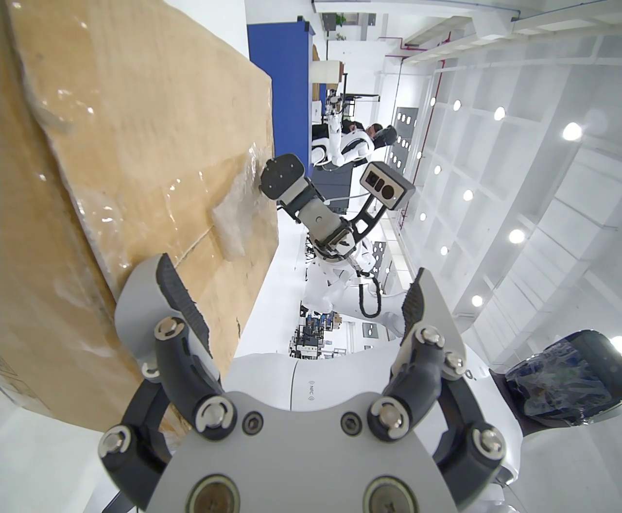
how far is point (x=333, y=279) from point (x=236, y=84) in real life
33.2 cm.
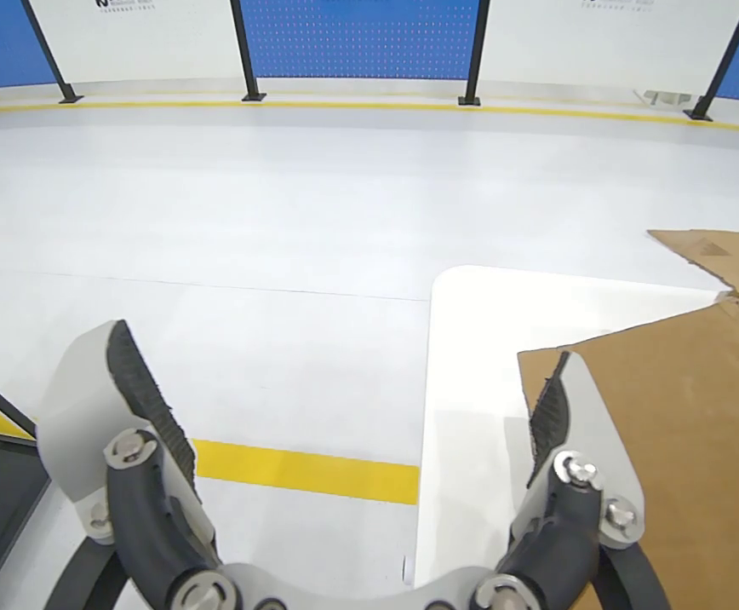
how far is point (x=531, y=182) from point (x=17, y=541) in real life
233.8 cm.
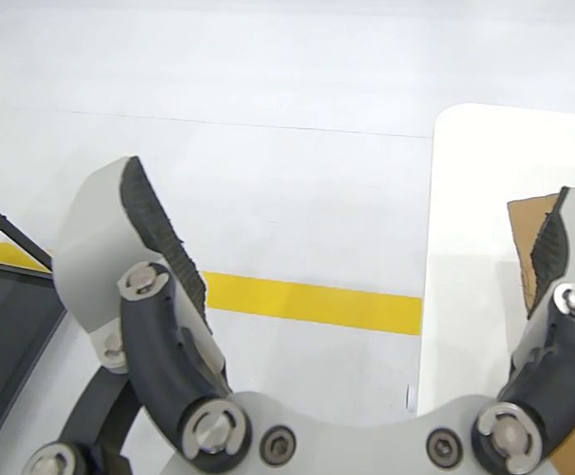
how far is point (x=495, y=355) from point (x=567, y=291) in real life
23.6 cm.
